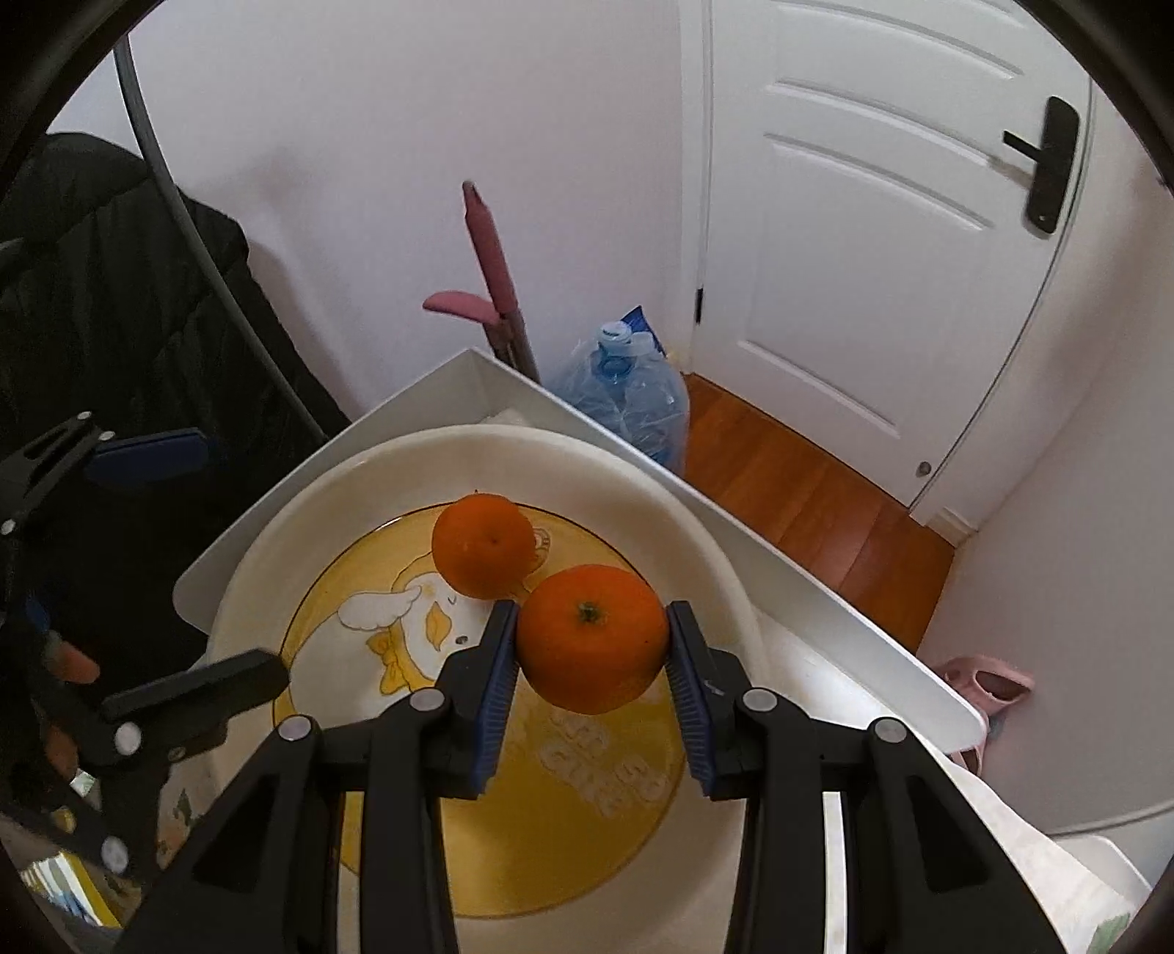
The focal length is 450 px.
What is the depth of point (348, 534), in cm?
16.6
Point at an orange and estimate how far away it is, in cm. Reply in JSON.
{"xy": [593, 627], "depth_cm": 9.5}
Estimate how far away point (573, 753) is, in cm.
12.6
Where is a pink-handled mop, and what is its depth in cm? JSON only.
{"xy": [503, 323], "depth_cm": 34.8}
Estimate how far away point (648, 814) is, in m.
0.111
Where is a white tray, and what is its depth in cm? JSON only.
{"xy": [833, 660], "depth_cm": 13.1}
